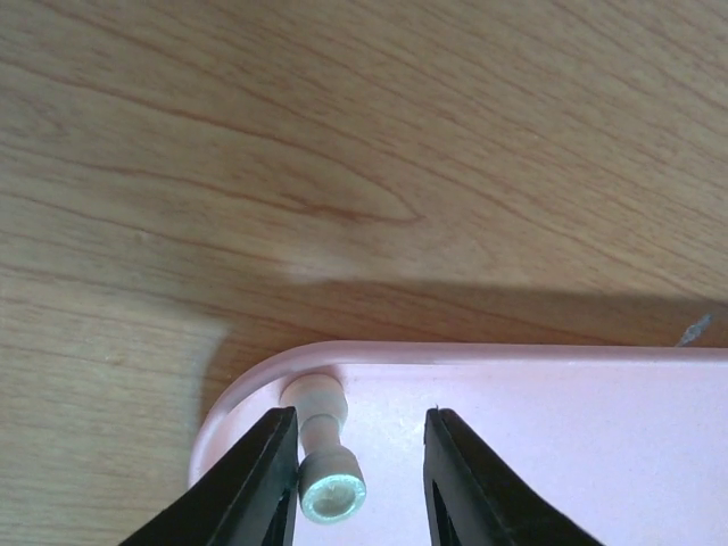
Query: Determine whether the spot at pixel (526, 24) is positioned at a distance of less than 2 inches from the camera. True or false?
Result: False
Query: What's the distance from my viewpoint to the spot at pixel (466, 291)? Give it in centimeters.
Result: 11 centimeters, roughly.
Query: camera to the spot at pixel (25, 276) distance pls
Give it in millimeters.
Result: The camera is 93 millimeters from the spot at pixel (25, 276).
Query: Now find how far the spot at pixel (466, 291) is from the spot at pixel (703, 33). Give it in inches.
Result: Roughly 3 inches in a straight line.
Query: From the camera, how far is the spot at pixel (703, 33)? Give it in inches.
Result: Roughly 4 inches from the viewpoint.
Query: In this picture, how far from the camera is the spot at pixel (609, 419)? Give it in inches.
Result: I'd say 5 inches.
